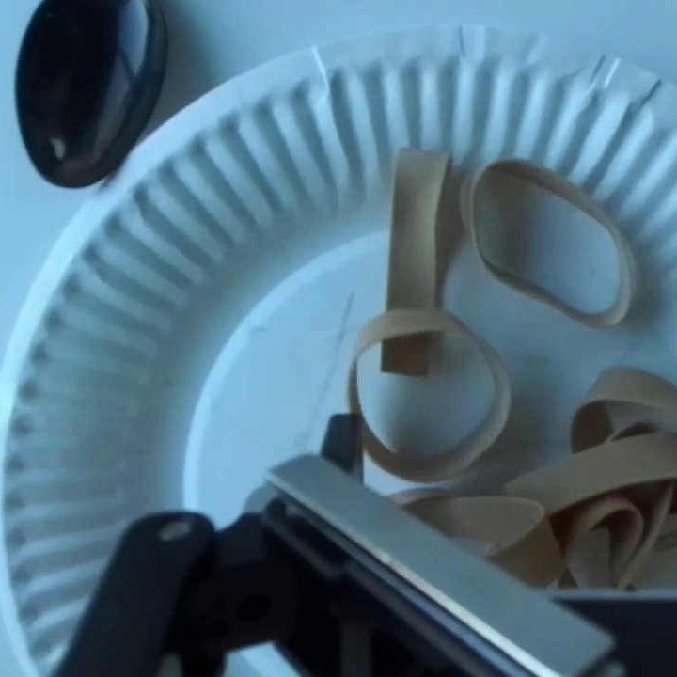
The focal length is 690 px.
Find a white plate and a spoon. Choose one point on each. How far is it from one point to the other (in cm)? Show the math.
White plate: pixel (266, 395), depth ≈ 18.3 cm
Spoon: pixel (87, 89), depth ≈ 16.6 cm
Gap in the image plane ≈ 8.4 cm
Depth gap = 18.3 - 16.6 = 1.7 cm
Distance = sqrt(gap in the image plane^2 + depth gap^2) = sqrt(8.4^2 + 1.7^2) = 8.6 cm
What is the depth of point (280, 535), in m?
0.106
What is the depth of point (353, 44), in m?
0.166
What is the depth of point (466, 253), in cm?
18.0
